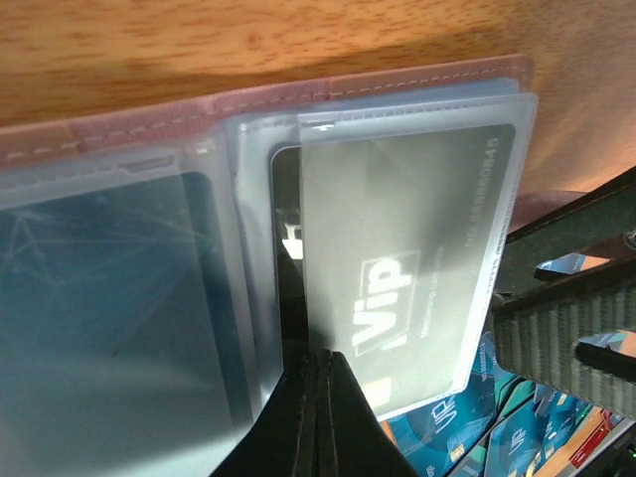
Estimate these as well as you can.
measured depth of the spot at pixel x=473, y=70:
90mm.
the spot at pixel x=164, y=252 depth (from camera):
65mm.
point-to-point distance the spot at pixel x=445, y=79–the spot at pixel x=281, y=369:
76mm.
